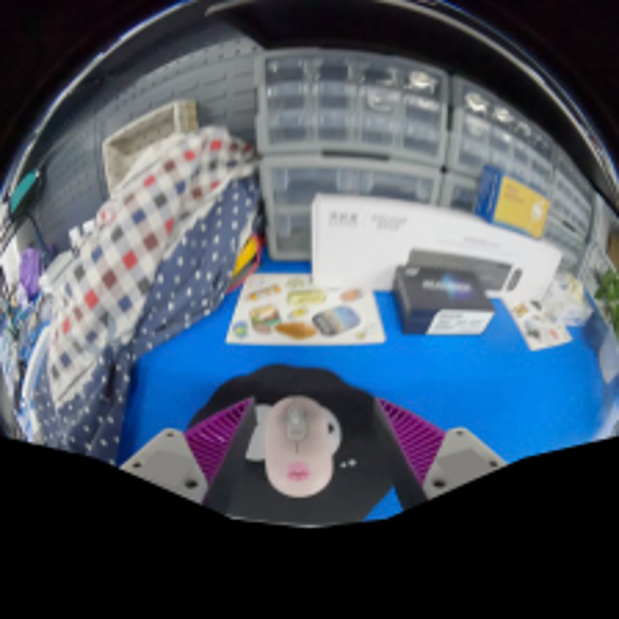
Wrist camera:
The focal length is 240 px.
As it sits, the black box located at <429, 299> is 0.054 m tall.
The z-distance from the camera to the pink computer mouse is 0.182 m.
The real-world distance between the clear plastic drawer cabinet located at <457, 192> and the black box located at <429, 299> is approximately 0.199 m.
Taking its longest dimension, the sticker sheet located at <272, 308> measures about 0.212 m.
